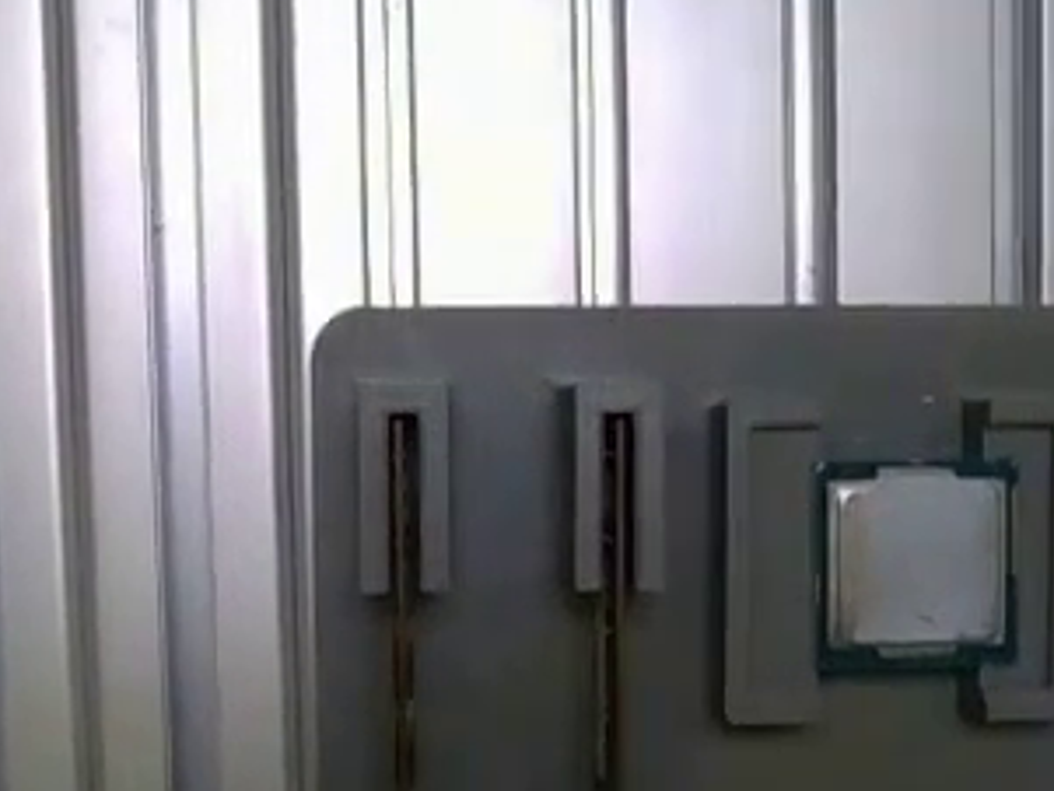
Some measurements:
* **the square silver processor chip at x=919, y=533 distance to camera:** 0.242 m
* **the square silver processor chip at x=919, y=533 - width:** 0.032 m
